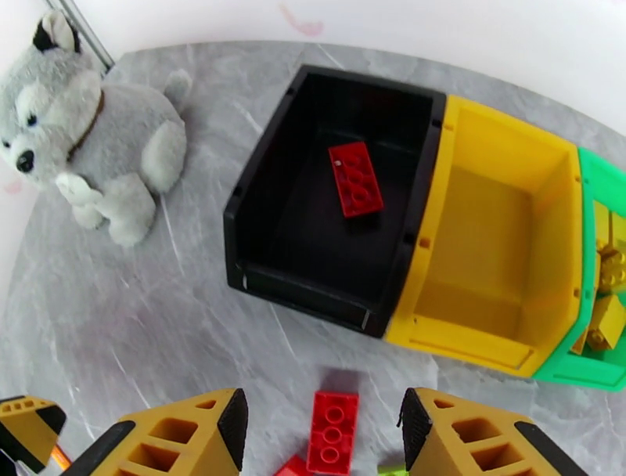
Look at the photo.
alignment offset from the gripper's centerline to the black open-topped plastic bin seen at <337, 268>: right by 1cm, down by 6cm
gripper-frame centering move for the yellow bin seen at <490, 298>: right by 13cm, down by 7cm
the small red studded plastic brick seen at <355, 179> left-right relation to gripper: right
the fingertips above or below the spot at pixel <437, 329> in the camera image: below
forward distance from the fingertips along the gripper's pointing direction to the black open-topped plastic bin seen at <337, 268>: 17cm
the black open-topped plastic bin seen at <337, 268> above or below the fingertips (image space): above
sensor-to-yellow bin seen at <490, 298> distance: 24cm
